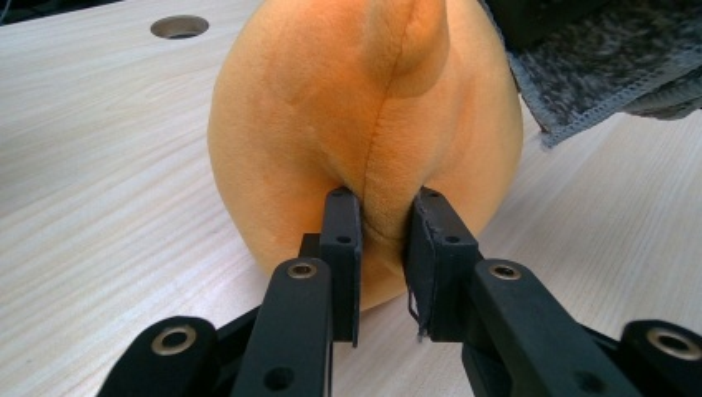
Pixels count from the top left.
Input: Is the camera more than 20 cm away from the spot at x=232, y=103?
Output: No
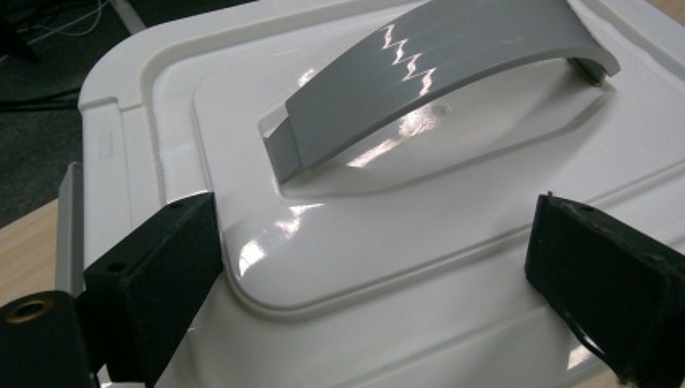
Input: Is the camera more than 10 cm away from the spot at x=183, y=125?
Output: Yes
